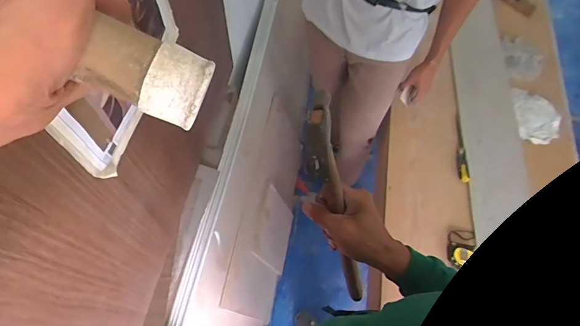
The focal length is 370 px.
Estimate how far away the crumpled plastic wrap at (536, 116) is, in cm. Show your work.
Edge pixels: (535, 94), (535, 144)
Actual span across the view ≈ 16.9 cm
Span in pixels = 144 - 94 = 50 px
Distance from the camera = focal length · actual span / span in pixels = 370 · 16.9 / 50 = 125.1 cm
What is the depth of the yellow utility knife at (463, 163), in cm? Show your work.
Edge pixels: (459, 147), (465, 183)
Actual span across the view ≈ 11.2 cm
Span in pixels = √((465 - 459)² + (183 - 147)²) = 36 px
Distance from the camera = focal length · actual span / span in pixels = 370 · 11.2 / 36 = 115.1 cm
